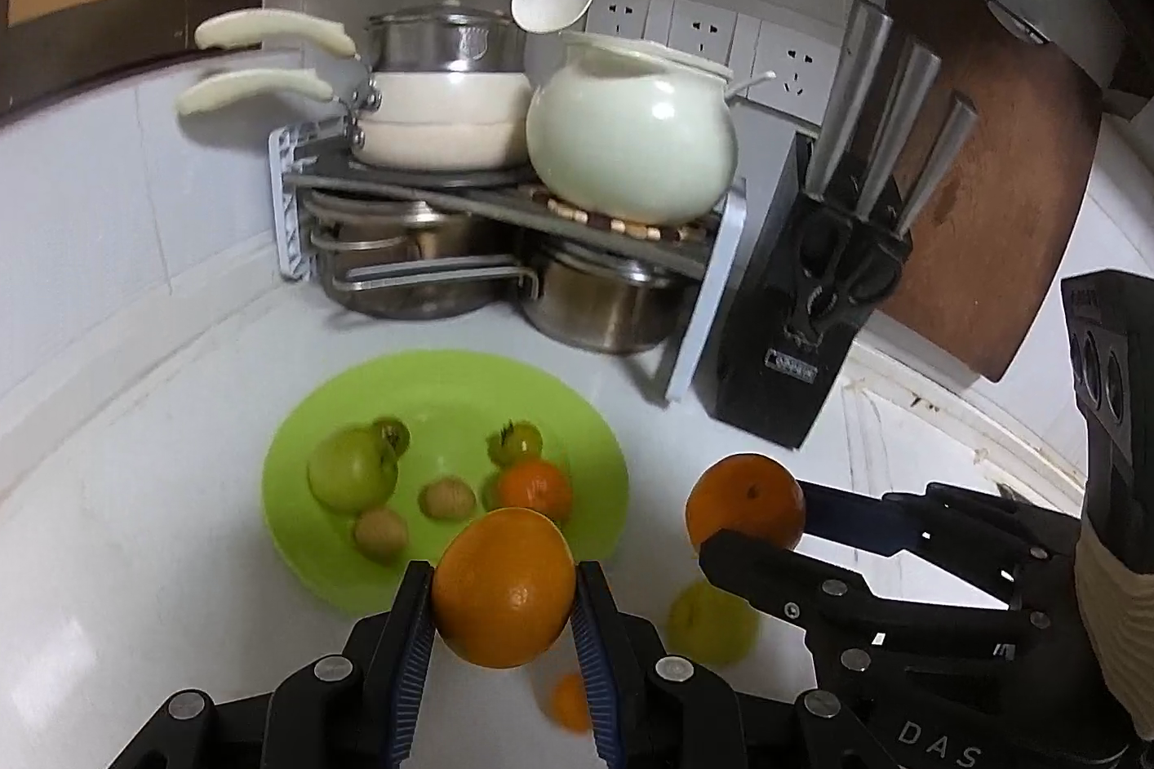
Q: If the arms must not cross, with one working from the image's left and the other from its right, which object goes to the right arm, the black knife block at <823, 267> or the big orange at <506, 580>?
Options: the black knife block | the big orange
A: the black knife block
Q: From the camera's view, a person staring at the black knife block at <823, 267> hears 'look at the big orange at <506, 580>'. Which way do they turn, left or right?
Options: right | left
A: left
